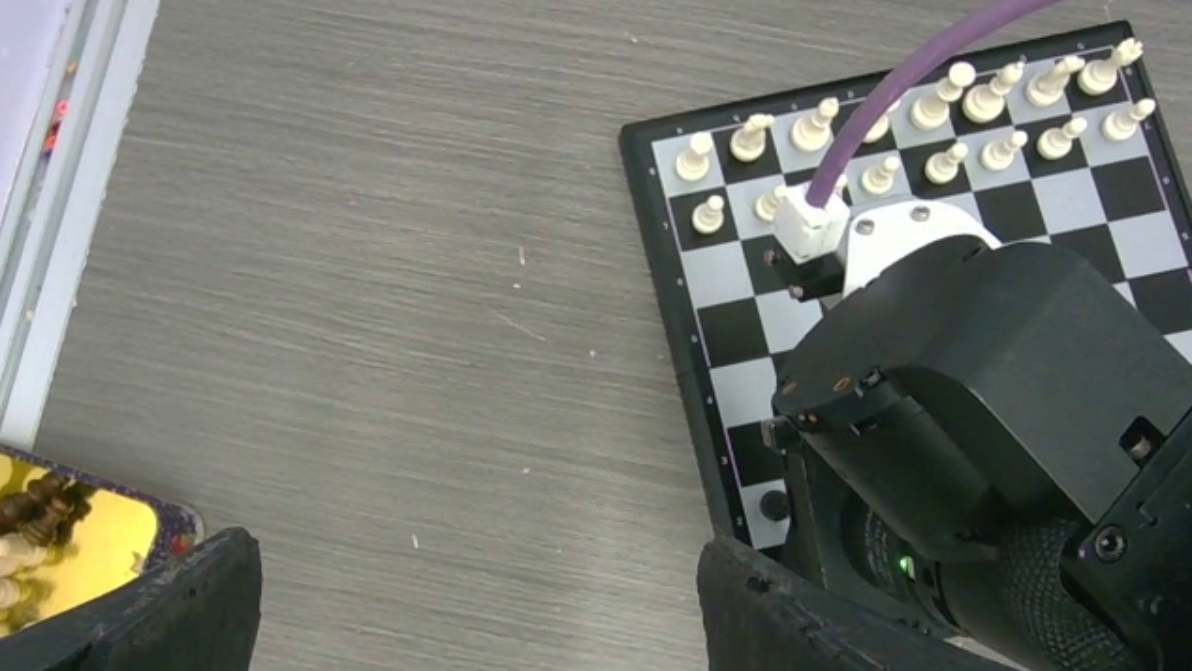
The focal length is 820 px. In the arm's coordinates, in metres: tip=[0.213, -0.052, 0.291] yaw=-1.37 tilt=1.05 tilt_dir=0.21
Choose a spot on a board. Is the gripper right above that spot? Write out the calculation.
Board: at (1097, 202)
Where the gripper would land: (491, 584)
Error right in the image ≈ 0.318 m
Error up in the image ≈ 0.198 m
Image right, in the arm's axes = (cos(yaw), sin(yaw)) = (cos(-1.37), sin(-1.37)) = (0.199, -0.980)
Image up, in the arm's axes = (-sin(yaw), cos(yaw)) = (0.980, 0.199)
Move = error right × image right + error up × image up = 0.318 × (0.199, -0.980) + 0.198 × (0.980, 0.199) = (0.257, -0.272) m
Target = tip + move = (0.213, -0.052) + (0.257, -0.272) = (0.470, -0.324) m
Length of the move = √(0.257² + (-0.272)²) = 0.374 m
Lined up (within 0.02 m)? 0.374 ≥ 0.02, so no
